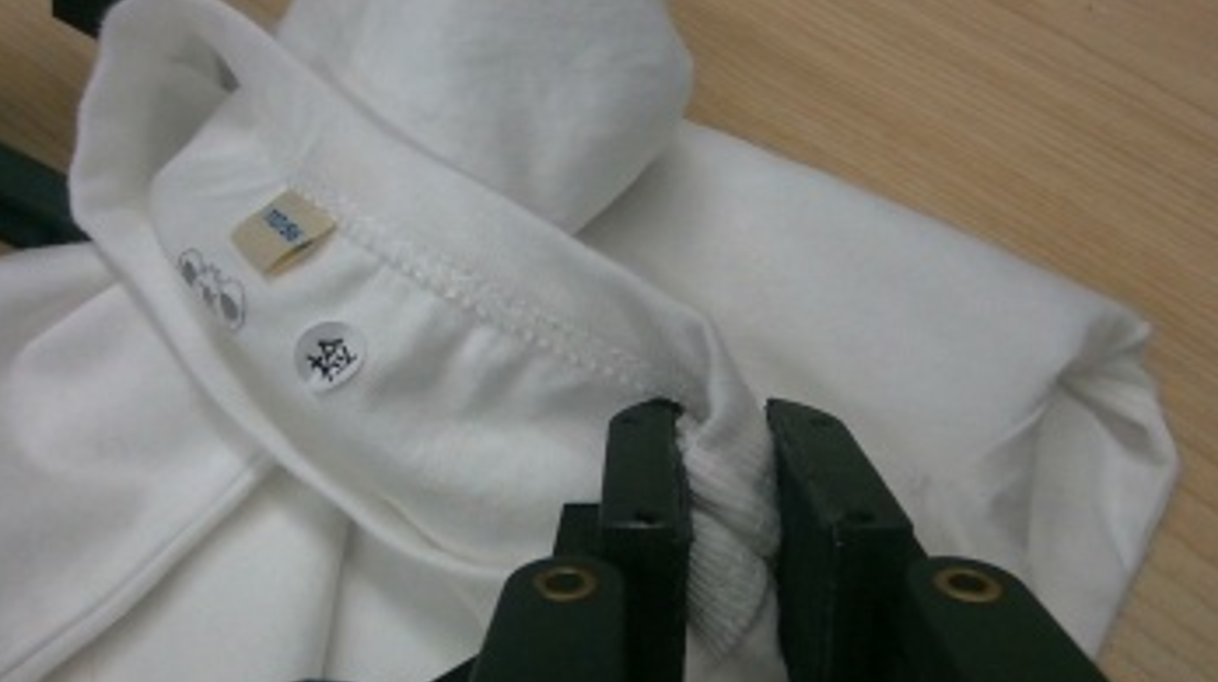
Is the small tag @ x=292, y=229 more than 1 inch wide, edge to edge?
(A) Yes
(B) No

B

